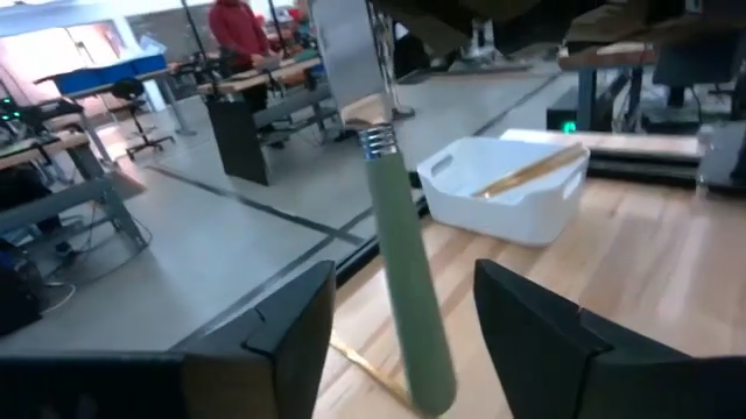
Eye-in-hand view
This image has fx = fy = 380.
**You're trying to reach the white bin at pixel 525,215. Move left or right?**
Right

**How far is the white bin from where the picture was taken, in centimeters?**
44.2 centimeters

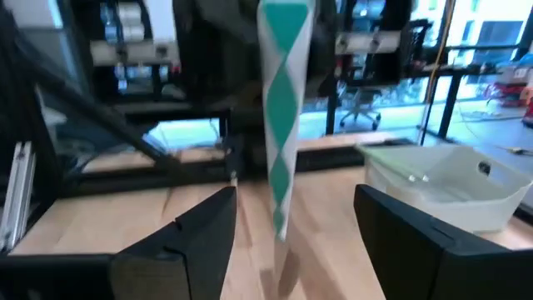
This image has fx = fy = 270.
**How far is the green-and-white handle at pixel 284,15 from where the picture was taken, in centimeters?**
7.1 centimeters

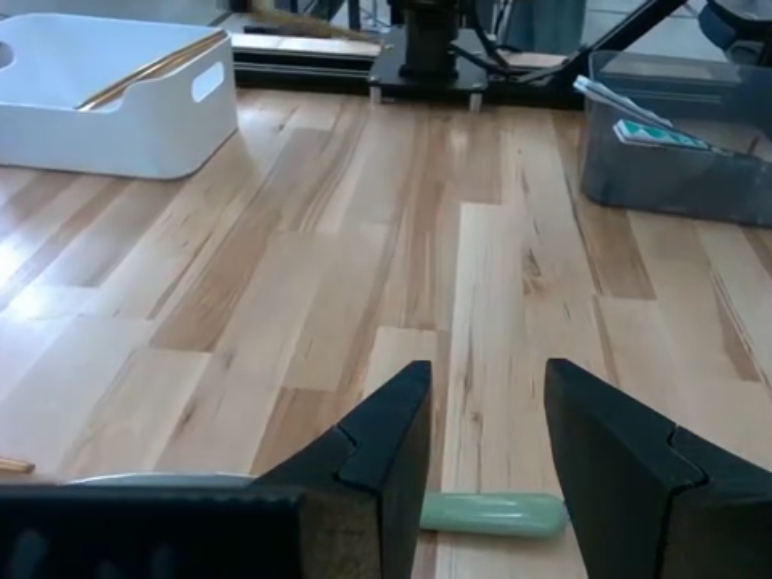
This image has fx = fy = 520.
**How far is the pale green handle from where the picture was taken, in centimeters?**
22.1 centimeters

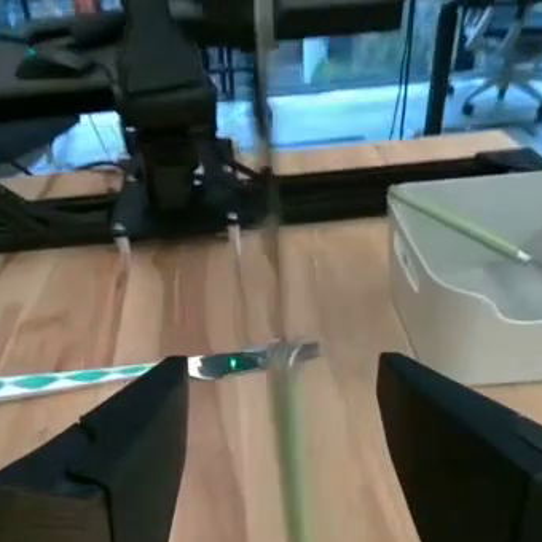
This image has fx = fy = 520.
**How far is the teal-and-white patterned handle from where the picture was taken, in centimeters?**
35.7 centimeters

